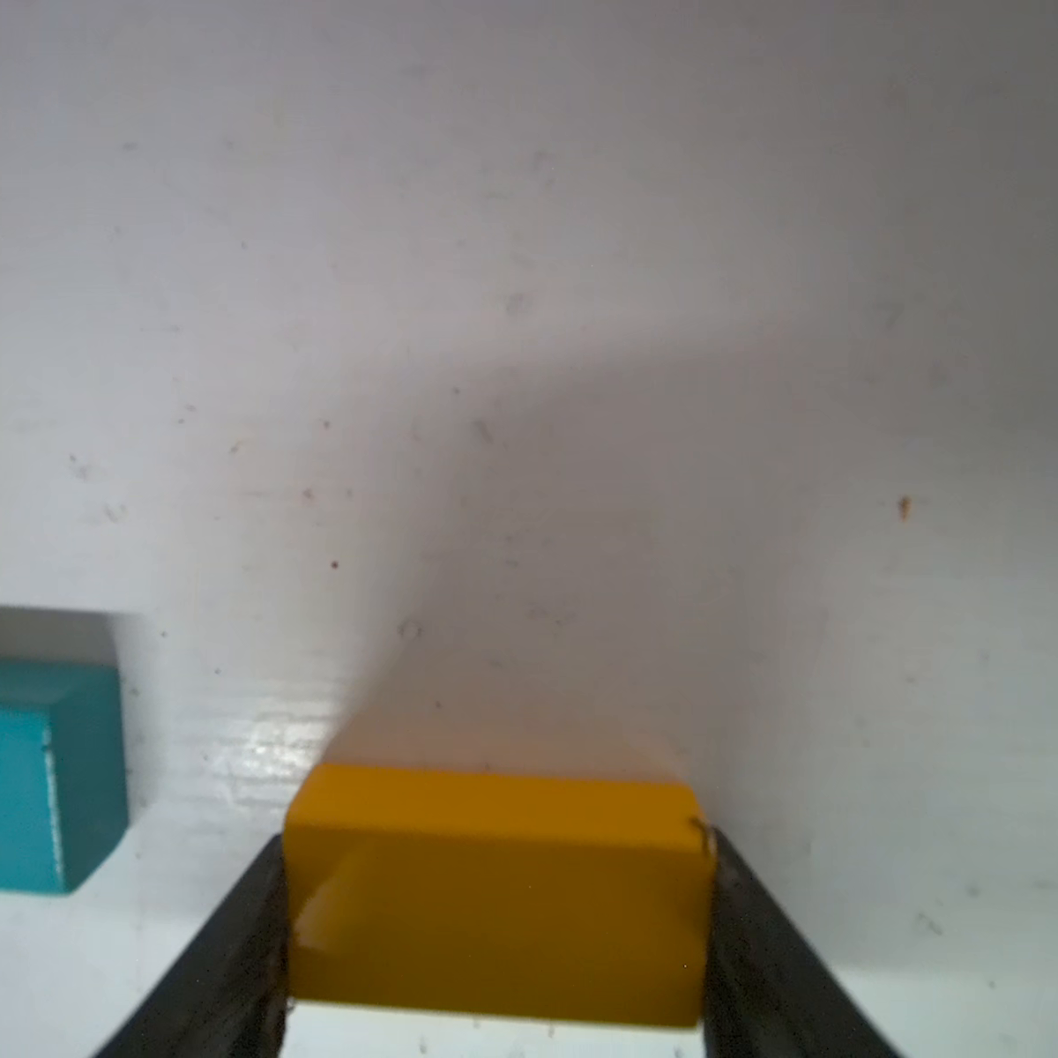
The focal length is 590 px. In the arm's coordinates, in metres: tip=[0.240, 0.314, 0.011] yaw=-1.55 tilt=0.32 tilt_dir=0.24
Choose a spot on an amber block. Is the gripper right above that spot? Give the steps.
Amber block: pixel (495, 894)
Where the gripper would land: (483, 863)
Gap right in the image ≈ 0.002 m
Gap up in the image ≈ 0.006 m (measured in the arm's xy plane; from this camera angle, the point appears below the landing spot)
Image right, in the arm's axes = (cos(yaw), sin(yaw)) = (cos(-1.55), sin(-1.55)) = (0.021, -1.000)
Image up, in the arm's axes = (-sin(yaw), cos(yaw)) = (1.000, 0.021)
Move = gap right × image right + gap up × image up = 0.002 × (0.021, -1.000) + 0.006 × (1.000, 0.021) = (0.006, -0.002) m
New position = tip + move = (0.240, 0.314) + (0.006, -0.002) = (0.246, 0.312) m
Distance to move = √(0.006² + (-0.002)²) = 0.006 m
Lined up (within 0.02 m)? 0.006 < 0.02, so yes
